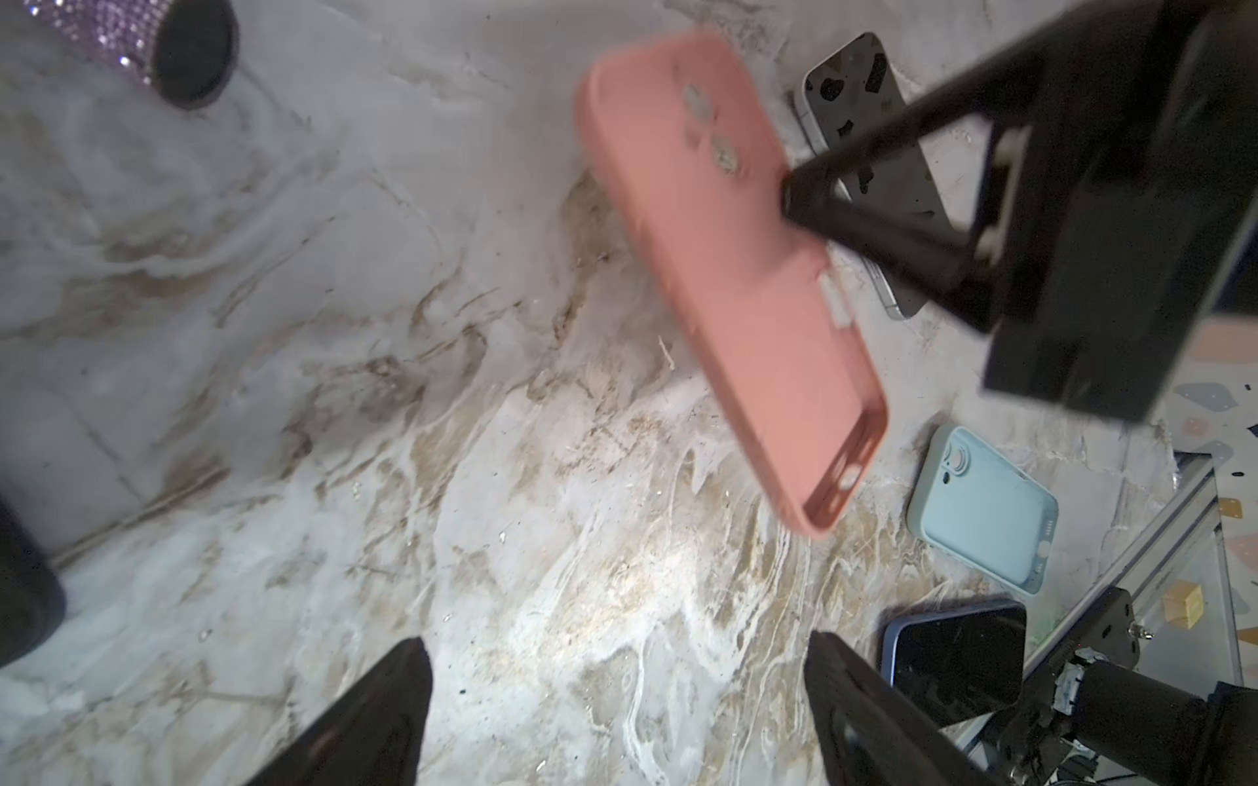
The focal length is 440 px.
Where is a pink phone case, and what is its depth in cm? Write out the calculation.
Pixel: (675, 129)
Endpoints: (637, 46), (845, 506)
Size in the image = sqrt((845 - 637)**2 + (506 - 46)**2) = 505 px
Physical size ~ 15.2 cm
Distance from the camera = focal length * physical size / size in the image = 440 * 15.2 / 505 = 13.2 cm
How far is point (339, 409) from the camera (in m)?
0.168
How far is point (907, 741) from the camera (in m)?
0.064
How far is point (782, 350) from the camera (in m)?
0.153
